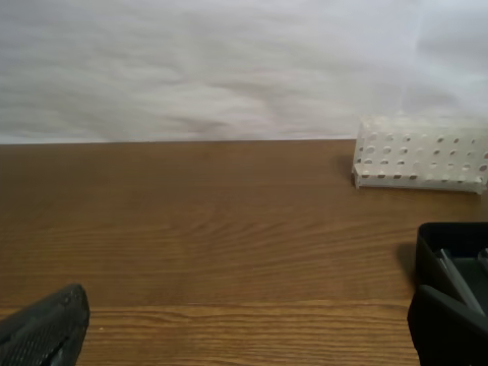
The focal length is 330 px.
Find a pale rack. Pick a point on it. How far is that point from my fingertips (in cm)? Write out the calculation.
Where the fingertips would meet: pixel (247, 305), depth ≈ 9.7 cm
Pale rack: pixel (417, 153), depth ≈ 45.2 cm
Forward = object depth - fingertip depth = 45.2 - 9.7 = 35.5 cm
Right of the fingertips ≈ 23.5 cm
Down from the fingertips ≈ -7.9 cm
Total distance = sqrt(forward^2 + right^2 + down^2) = sqrt(35.5^2 + 23.5^2 + (-7.9)^2) = 43.3 cm
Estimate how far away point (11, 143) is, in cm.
63.4
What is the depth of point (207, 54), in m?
0.559
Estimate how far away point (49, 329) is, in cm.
8.0
